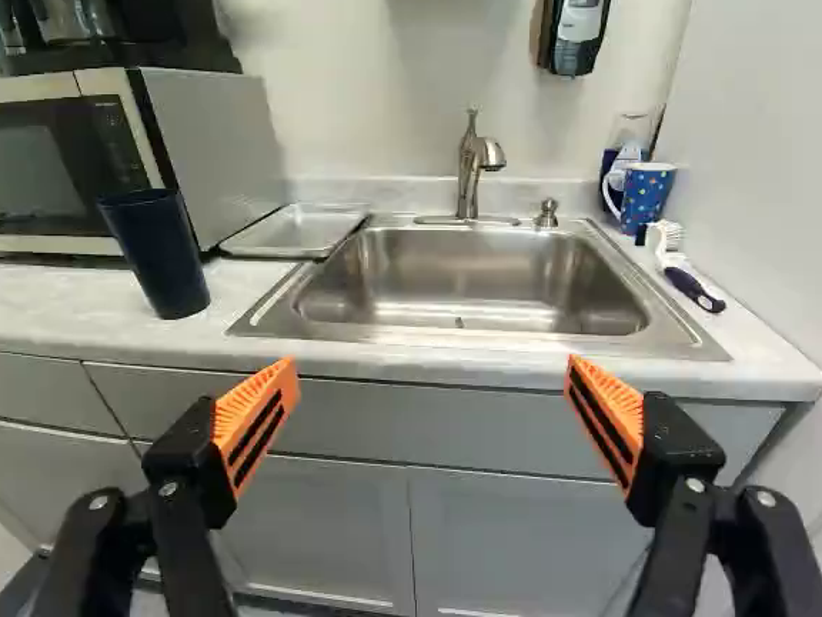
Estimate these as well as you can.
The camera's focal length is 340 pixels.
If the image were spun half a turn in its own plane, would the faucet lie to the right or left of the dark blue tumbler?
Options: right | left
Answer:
left
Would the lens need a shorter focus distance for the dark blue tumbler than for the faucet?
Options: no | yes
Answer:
yes
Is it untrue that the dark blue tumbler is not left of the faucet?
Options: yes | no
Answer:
yes
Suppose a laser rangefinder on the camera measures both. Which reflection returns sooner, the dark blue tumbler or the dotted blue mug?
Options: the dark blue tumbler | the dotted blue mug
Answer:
the dark blue tumbler
